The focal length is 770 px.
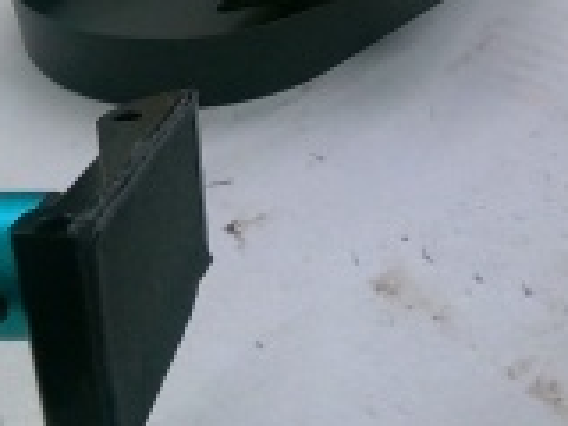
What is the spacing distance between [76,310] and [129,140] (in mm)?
24

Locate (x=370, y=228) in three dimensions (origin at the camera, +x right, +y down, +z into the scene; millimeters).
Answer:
(27, 5, 235)

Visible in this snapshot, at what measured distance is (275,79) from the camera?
11.16 inches

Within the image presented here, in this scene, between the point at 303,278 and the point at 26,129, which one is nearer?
the point at 303,278

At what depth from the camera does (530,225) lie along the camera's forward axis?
230 millimetres

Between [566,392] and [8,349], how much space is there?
0.471ft

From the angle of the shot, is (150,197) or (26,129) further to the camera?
(26,129)

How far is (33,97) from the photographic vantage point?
0.298 m

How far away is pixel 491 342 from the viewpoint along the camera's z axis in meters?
0.202

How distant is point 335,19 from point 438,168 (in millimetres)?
73

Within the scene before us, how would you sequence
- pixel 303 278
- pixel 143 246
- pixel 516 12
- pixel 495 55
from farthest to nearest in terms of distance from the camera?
pixel 516 12 > pixel 495 55 > pixel 303 278 > pixel 143 246

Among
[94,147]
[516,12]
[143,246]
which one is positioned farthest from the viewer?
[516,12]

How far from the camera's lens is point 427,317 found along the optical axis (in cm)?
20.9

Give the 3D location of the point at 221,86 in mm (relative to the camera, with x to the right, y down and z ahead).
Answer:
(-22, -46, 279)

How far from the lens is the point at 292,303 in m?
0.217

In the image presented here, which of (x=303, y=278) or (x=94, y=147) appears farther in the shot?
(x=94, y=147)

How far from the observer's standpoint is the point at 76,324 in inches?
3.19

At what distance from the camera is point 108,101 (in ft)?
0.952

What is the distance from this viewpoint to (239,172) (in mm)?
258

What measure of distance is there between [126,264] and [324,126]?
19.2 centimetres

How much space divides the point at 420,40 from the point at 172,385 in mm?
176

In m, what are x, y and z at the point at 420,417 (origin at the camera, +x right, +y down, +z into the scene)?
(0.033, 0.049, 0.189)

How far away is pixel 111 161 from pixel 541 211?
0.174m
